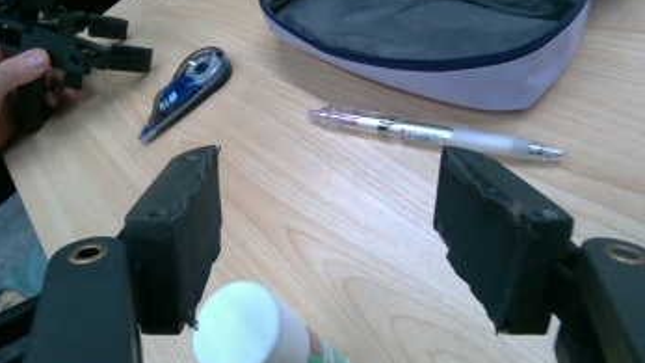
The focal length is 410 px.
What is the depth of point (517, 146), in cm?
20.8
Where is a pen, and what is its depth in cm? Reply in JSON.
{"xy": [515, 147], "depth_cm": 20.8}
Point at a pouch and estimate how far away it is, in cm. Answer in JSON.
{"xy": [443, 12], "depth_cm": 28.7}
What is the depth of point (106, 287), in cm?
6.0
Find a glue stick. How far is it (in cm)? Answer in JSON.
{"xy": [255, 341], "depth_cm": 10.3}
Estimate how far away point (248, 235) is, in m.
0.242
